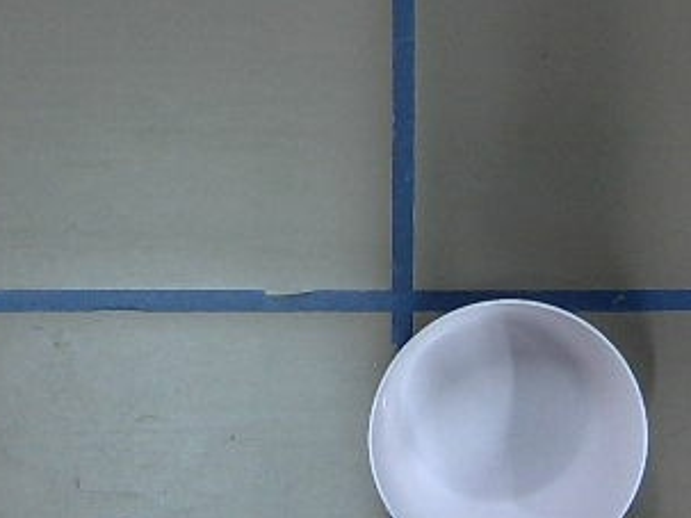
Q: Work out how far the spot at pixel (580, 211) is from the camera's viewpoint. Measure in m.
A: 0.494 meters
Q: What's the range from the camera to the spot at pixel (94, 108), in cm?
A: 49.6 centimeters
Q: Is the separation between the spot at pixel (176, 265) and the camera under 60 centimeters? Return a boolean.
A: true
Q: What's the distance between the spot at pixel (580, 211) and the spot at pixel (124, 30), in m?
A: 0.227 meters
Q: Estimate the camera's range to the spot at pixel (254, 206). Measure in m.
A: 0.500 meters
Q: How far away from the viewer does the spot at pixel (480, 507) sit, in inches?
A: 20.0 inches
